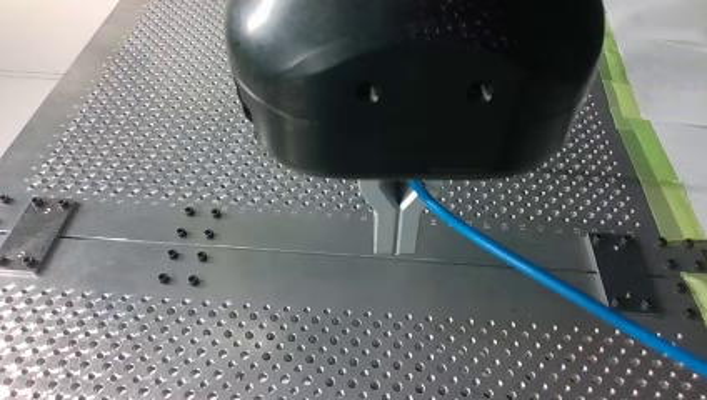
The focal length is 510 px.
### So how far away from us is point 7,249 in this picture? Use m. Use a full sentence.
In this image, the depth of point 7,249 is roughly 0.530 meters.

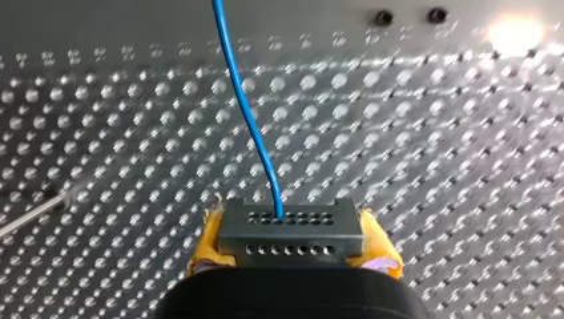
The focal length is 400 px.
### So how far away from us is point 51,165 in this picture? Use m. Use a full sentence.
In this image, the depth of point 51,165 is roughly 0.307 meters.

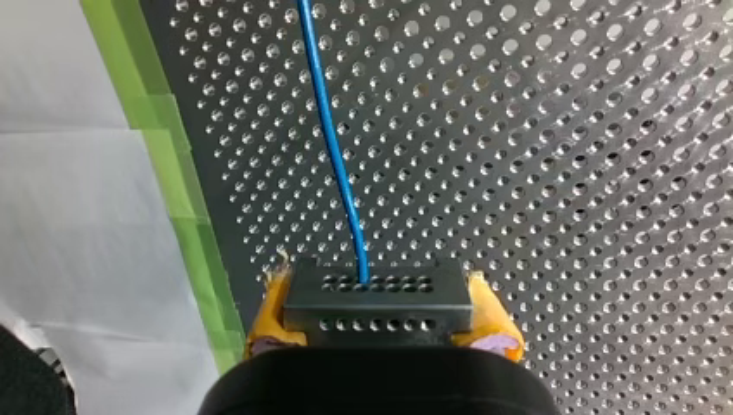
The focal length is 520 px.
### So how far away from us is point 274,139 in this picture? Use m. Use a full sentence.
In this image, the depth of point 274,139 is roughly 0.403 meters.

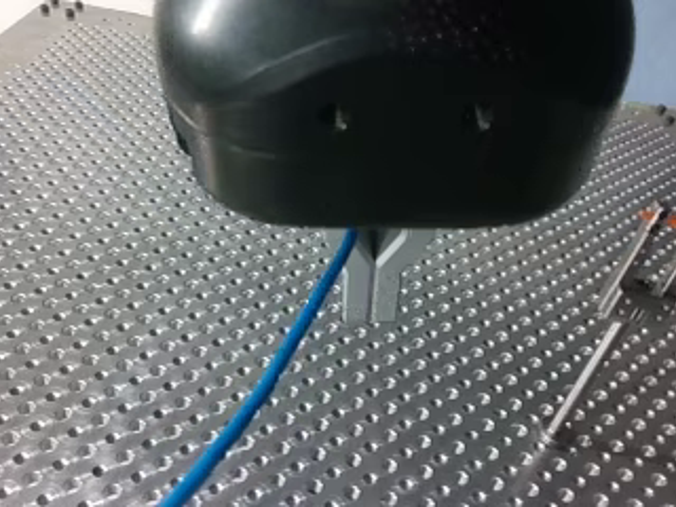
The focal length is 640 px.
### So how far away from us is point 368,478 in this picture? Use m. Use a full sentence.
In this image, the depth of point 368,478 is roughly 0.348 meters.

